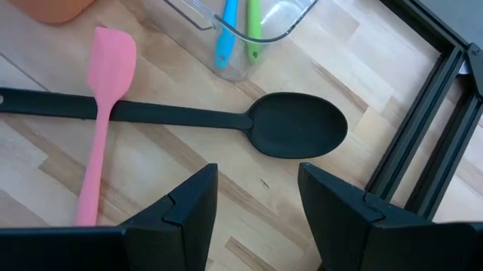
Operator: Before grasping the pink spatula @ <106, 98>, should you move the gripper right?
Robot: No.
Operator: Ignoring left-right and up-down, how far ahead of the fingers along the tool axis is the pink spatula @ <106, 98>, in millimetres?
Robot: Around 119 millimetres.
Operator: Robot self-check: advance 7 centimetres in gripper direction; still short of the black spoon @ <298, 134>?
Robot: Yes.
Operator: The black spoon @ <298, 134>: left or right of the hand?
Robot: Right.
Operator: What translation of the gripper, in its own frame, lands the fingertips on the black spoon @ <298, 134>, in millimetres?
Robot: Right: 50 millimetres, down: 35 millimetres and forward: 148 millimetres.
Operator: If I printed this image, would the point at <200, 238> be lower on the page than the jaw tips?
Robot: Yes.
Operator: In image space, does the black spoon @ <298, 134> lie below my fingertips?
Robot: No.
